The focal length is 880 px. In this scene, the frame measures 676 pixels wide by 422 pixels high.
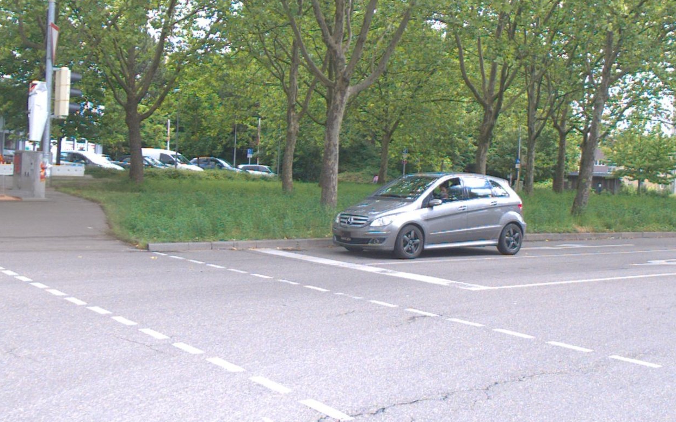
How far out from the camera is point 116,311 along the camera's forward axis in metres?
9.18

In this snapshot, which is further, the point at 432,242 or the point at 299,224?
the point at 299,224

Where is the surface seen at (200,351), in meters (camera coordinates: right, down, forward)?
(-1.15, 1.11, 7.36)

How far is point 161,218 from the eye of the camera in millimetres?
17373

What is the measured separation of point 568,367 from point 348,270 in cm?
677

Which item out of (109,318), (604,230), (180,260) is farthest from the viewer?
(604,230)

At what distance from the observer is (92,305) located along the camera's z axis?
9.53 metres

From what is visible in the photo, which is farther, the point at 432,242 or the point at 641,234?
the point at 641,234

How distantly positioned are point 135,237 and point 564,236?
11.7 m

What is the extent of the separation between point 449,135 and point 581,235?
115 ft

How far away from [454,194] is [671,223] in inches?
477

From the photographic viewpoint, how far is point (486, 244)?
17.8 metres

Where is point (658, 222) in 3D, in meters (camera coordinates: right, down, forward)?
(9.59, 0.33, 26.65)

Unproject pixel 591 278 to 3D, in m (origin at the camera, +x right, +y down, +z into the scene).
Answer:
(3.86, 0.97, 13.60)

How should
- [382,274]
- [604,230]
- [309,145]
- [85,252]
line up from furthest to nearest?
1. [309,145]
2. [604,230]
3. [85,252]
4. [382,274]

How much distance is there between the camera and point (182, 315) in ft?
30.0

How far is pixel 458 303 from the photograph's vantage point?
1076 centimetres

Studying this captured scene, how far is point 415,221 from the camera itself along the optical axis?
1646cm

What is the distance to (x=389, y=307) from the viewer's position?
10.2 meters

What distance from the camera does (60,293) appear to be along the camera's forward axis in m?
10.3

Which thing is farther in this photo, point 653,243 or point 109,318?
point 653,243

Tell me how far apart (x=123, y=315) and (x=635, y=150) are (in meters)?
67.7

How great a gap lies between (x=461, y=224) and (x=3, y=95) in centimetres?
2624
